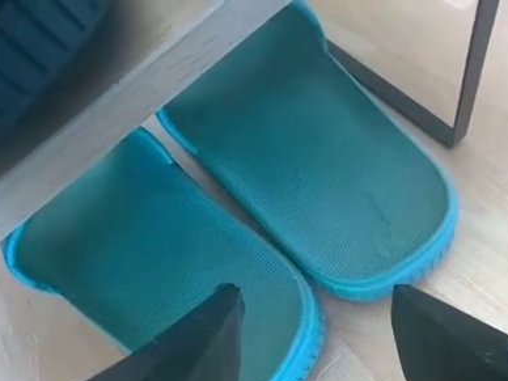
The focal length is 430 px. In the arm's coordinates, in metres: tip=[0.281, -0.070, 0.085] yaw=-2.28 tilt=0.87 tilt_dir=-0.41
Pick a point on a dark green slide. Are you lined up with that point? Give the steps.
Dark green slide: pixel (276, 119)
Going straight down, the gripper lands at: (383, 367)
Error right in the picture ~ -0.041 m
Error up in the picture ~ 0.129 m
Picture right, in the arm's axes = (cos(yaw), sin(yaw)) = (cos(-2.28), sin(-2.28)) = (-0.651, -0.759)
Picture up, in the arm's axes = (-sin(yaw), cos(yaw)) = (0.759, -0.651)
Move = error right * picture right + error up * picture up = -0.041 * (-0.651, -0.759) + 0.129 * (0.759, -0.651) = (0.125, -0.053) m
Goal = tip + move = (0.281, -0.070) + (0.125, -0.053) = (0.406, -0.123) m
Distance to move = sqrt(0.125**2 + (-0.053)**2) = 0.136 m
Lined up (within 0.02 m)? 0.136 >= 0.02, so no
